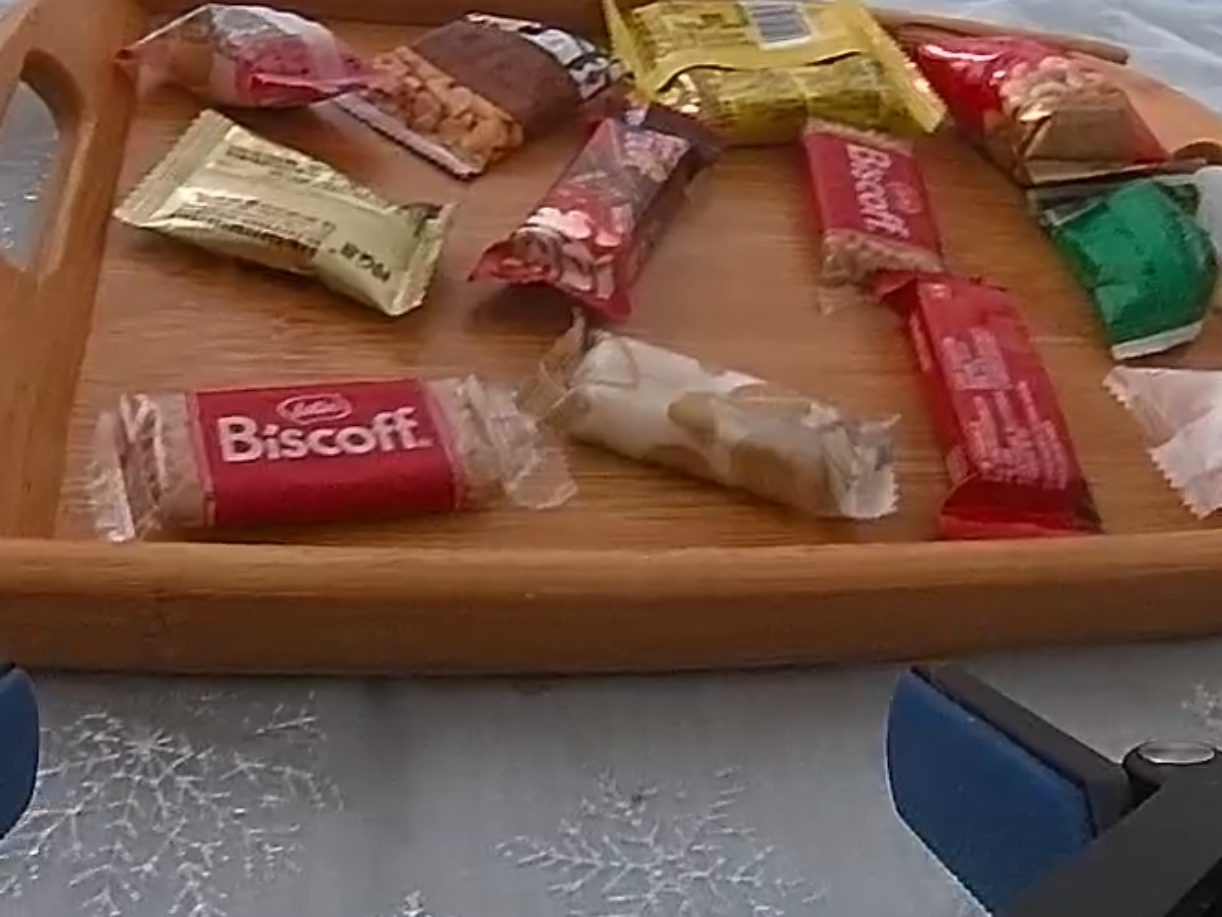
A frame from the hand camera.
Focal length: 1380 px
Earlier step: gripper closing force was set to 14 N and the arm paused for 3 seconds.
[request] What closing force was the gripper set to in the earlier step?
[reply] 14 N
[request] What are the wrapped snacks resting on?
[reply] The wrapped snacks are resting on a wooden tray.
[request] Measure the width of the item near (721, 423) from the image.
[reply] about 2.2cm
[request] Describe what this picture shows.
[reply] Assorted wrapped snacks, including Biscoff packs, lie on a wooden tray on a pale cloth with a snowflake pattern, with parts of a gripper at the bottom edge.
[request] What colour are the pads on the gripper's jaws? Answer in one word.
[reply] Blue
